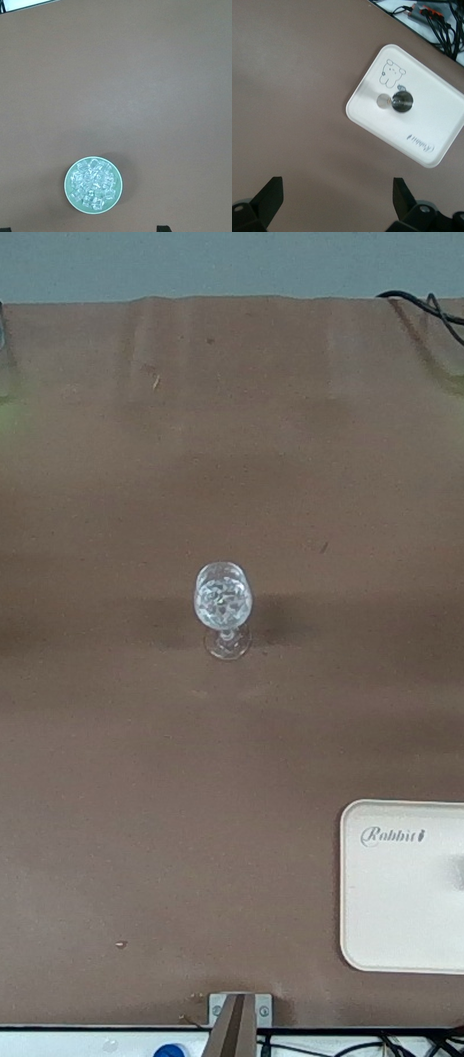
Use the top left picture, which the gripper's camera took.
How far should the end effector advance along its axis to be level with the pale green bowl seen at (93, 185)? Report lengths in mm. Estimated 410 millimetres.
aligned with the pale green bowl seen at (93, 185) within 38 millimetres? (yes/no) No
